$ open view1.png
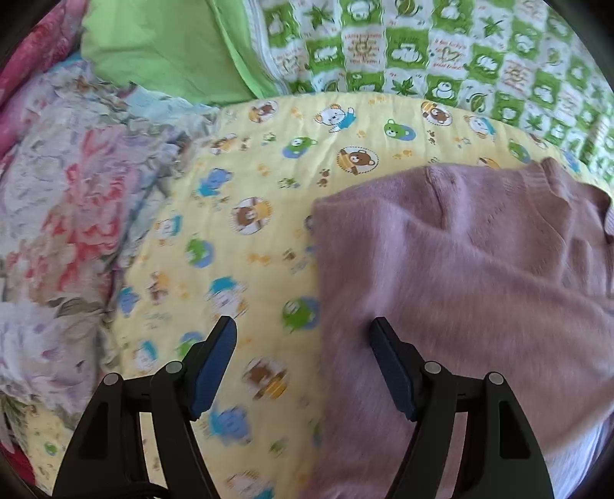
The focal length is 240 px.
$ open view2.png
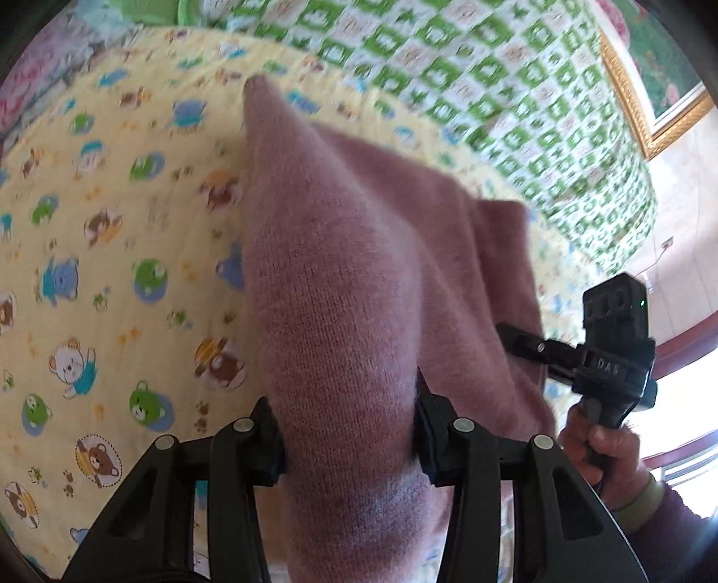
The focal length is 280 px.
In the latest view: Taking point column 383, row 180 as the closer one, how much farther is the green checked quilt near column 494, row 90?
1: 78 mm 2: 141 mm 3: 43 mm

1

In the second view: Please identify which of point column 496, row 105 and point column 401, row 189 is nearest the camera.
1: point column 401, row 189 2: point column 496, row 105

1

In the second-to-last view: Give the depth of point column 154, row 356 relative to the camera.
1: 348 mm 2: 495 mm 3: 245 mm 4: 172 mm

4

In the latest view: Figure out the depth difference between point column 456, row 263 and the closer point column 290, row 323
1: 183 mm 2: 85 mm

2

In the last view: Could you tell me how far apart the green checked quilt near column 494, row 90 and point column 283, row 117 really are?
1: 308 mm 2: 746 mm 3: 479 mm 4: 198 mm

1

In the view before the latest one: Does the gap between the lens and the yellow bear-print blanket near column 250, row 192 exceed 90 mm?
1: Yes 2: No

1

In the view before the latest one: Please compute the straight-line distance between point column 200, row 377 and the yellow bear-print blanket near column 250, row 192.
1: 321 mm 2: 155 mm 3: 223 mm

2

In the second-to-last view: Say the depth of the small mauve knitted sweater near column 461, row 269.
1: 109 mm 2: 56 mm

1

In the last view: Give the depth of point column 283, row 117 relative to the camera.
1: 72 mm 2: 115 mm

2

